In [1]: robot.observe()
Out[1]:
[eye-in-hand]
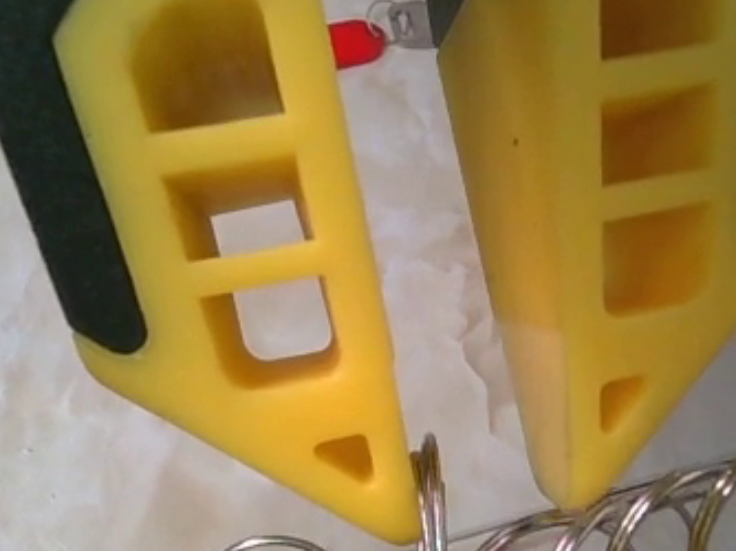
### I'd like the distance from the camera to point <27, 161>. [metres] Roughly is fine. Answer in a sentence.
In this image, the depth of point <27, 161> is roughly 0.07 m.

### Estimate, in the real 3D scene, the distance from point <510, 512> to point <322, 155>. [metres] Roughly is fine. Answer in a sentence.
Taking depth into account, point <510, 512> and point <322, 155> are 0.22 m apart.

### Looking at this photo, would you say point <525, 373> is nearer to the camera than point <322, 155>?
no

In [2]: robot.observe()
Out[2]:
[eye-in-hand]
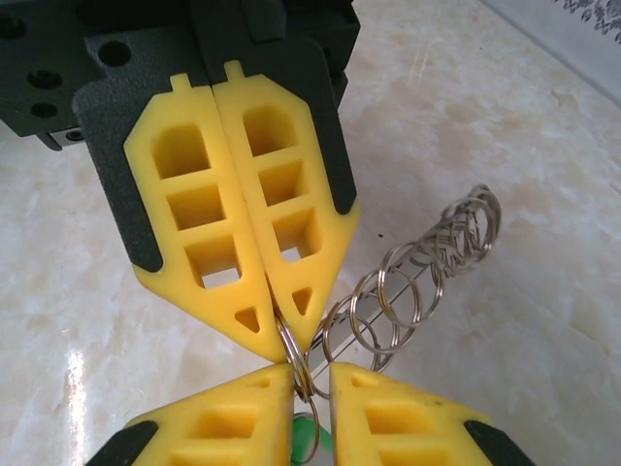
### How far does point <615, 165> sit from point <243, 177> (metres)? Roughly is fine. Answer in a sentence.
Measured in 3D, the distance from point <243, 177> to point <615, 165> is 0.47 m.

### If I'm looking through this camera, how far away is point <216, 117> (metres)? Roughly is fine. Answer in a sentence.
Point <216, 117> sits 0.08 m from the camera.

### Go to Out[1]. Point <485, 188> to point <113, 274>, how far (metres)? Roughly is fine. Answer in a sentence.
distance from point <485, 188> to point <113, 274> is roughly 0.05 m

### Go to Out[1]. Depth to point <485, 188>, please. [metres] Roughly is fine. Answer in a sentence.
The camera is separated from point <485, 188> by 0.11 m.

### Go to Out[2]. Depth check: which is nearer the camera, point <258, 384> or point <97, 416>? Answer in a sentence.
Between point <258, 384> and point <97, 416>, the one closer to the camera is point <258, 384>.

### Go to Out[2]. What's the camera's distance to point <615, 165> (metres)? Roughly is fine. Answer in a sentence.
Along the camera's viewing axis, point <615, 165> is 0.40 m out.

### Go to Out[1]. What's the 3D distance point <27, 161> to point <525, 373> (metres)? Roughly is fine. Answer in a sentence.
The estimated distance from point <525, 373> to point <27, 161> is 0.06 m.

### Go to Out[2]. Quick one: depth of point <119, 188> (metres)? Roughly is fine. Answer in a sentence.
Seen from the camera, point <119, 188> lies at a depth of 0.08 m.

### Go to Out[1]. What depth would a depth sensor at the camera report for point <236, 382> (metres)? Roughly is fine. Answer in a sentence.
Measured from the camera, point <236, 382> is 0.08 m away.

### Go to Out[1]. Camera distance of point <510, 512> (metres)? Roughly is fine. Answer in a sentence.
The z-distance from the camera to point <510, 512> is 0.27 m.

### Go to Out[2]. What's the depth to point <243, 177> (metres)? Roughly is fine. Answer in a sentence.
Measured from the camera, point <243, 177> is 0.08 m away.

